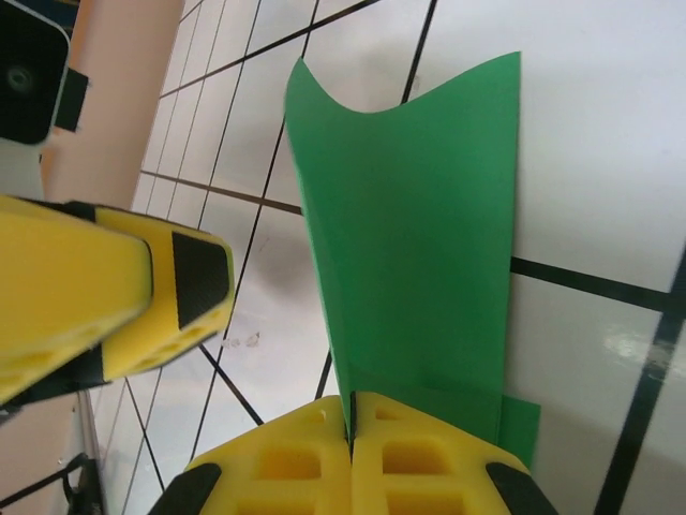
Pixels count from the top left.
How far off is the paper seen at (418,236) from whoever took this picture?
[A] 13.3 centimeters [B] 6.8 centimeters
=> A
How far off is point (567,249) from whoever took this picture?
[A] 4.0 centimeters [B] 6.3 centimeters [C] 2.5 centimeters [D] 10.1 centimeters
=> D
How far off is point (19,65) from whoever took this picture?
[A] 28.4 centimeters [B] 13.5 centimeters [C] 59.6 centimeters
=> B
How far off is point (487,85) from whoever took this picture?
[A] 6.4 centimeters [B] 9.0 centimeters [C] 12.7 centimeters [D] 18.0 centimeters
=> C
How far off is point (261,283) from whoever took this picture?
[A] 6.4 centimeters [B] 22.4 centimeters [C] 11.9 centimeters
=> B
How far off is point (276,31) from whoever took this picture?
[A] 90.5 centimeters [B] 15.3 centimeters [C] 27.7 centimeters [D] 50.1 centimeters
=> C
